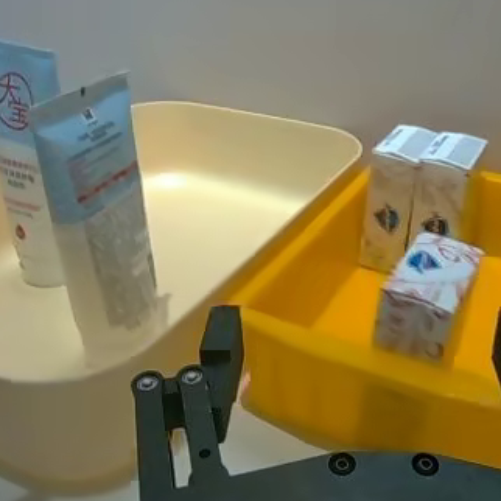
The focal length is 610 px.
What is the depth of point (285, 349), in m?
0.305
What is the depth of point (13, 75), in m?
0.397
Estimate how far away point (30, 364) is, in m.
0.384
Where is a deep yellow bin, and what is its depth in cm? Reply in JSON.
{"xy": [335, 389], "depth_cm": 31.0}
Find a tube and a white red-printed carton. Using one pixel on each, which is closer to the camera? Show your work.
Tube: pixel (16, 75), depth: about 39.6 cm
White red-printed carton: pixel (425, 291), depth: about 28.0 cm
Comparison: 28.0 < 39.6
Closer: white red-printed carton
